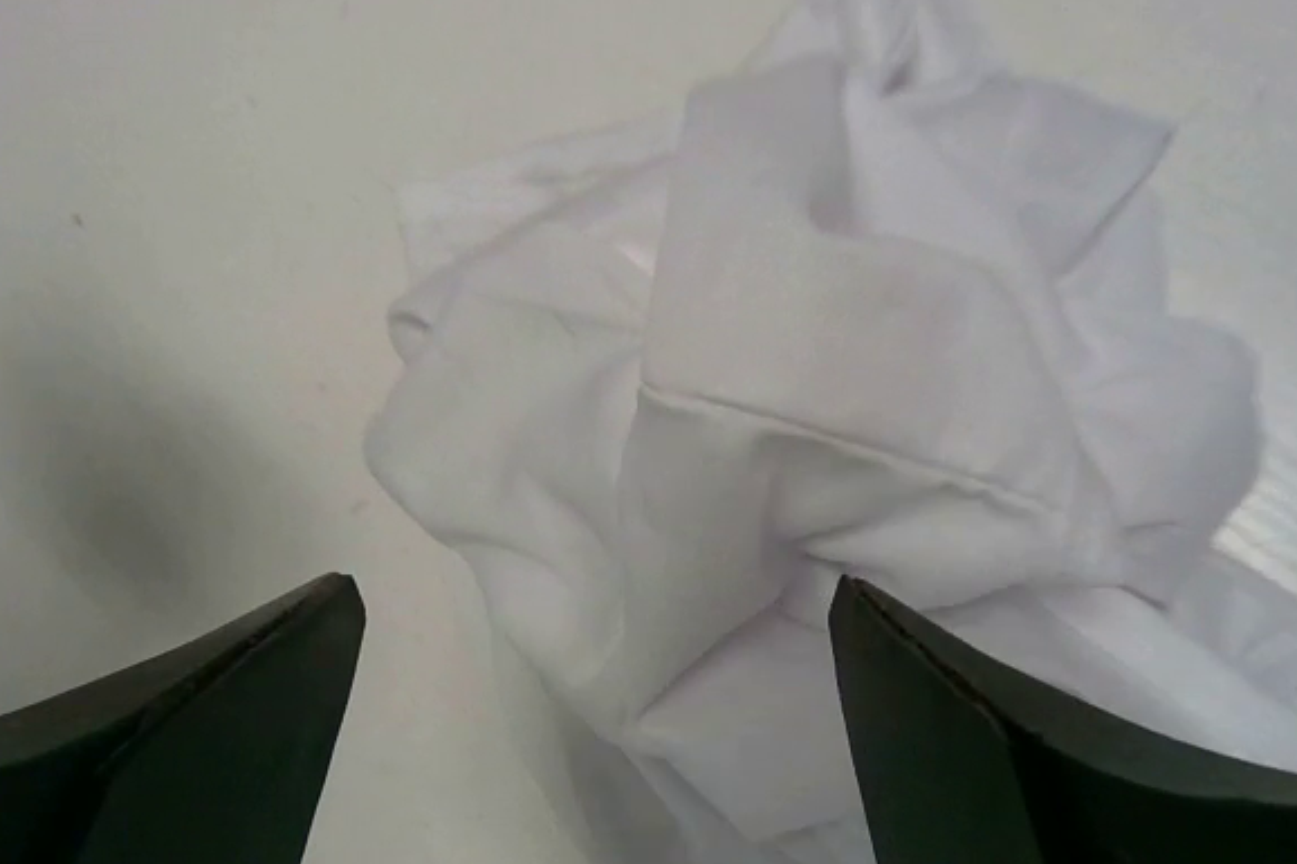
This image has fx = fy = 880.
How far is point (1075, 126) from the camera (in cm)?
20.3
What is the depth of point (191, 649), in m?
0.107
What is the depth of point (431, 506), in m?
0.224
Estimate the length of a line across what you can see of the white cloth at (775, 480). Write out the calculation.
Physical size ~ 19.4 cm
Opposite edges: (484, 585), (1206, 326)
Size in the image = sqrt((1206 - 484)**2 + (585 - 326)**2) = 767 px
